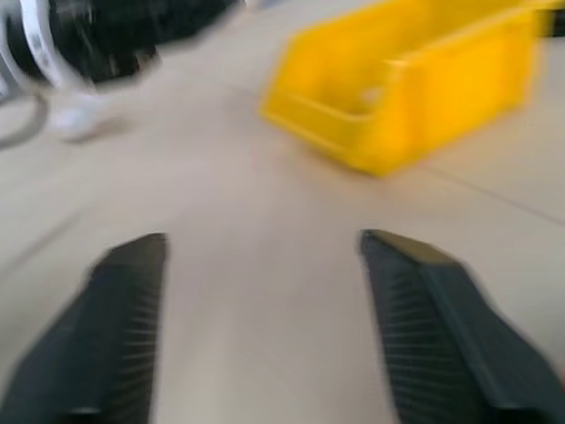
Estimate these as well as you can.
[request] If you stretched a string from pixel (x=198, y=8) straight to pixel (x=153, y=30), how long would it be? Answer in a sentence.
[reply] The segment joining pixel (x=198, y=8) and pixel (x=153, y=30) has a length of 2.9 centimetres.
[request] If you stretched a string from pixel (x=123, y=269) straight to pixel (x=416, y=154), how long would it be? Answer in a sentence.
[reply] The segment joining pixel (x=123, y=269) and pixel (x=416, y=154) has a length of 31.8 centimetres.
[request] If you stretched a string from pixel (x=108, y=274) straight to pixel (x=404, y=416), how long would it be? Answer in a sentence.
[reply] The segment joining pixel (x=108, y=274) and pixel (x=404, y=416) has a length of 5.1 centimetres.
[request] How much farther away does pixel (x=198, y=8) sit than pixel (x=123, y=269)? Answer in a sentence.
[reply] The depth gap between pixel (x=123, y=269) and the farther pixel (x=198, y=8) is 19.9 centimetres.
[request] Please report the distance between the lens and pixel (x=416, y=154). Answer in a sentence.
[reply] The distance from the camera to pixel (x=416, y=154) comes out to 36.8 centimetres.
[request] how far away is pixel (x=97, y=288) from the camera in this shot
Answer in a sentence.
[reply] Pixel (x=97, y=288) sits 7.2 centimetres from the camera.
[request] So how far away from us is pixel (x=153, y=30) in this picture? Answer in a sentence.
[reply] Pixel (x=153, y=30) sits 28.1 centimetres from the camera.
